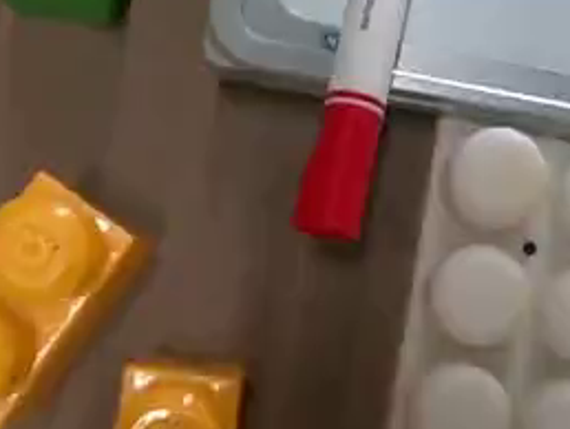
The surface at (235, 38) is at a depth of 23 cm.
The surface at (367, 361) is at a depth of 26 cm.
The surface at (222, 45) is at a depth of 23 cm.
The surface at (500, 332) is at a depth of 22 cm.
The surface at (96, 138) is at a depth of 26 cm.
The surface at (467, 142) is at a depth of 23 cm.
